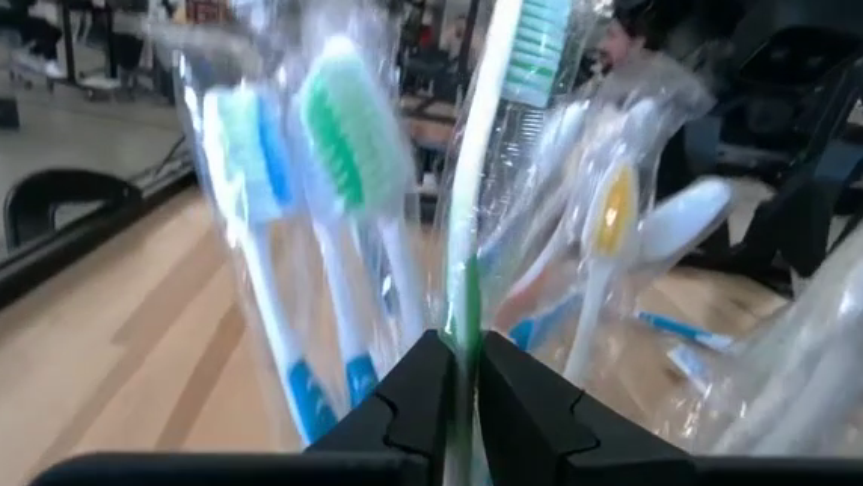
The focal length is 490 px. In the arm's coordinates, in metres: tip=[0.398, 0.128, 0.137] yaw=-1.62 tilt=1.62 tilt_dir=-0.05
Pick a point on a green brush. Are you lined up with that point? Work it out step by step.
Green brush: at (459, 302)
Where the gripper would land if lowered straight down: (459, 361)
Gap right in the picture ≈ -0.003 m
Gap up in the picture ≈ -0.004 m
Picture right, in the arm's axes = (cos(yaw), sin(yaw)) = (cos(-1.62), sin(-1.62)) = (-0.049, -0.999)
Picture up, in the arm's axes = (-sin(yaw), cos(yaw)) = (0.999, -0.049)
Move = gap right × picture right + gap up × picture up = -0.003 × (-0.049, -0.999) + (-0.004) × (0.999, -0.049) = (-0.004, 0.003) m
Goal = tip + move = (0.398, 0.128) + (-0.004, 0.003) = (0.394, 0.131) m
Distance to move = √((-0.004)² + 0.003²) = 0.005 m
Lined up (within 0.02 m)? 0.005 < 0.02, so yes
